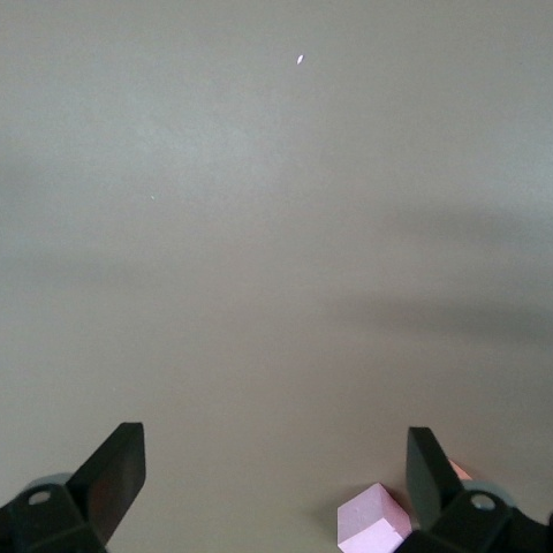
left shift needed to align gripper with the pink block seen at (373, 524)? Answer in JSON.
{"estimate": false}
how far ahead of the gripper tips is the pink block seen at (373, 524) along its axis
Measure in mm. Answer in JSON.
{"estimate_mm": 294}
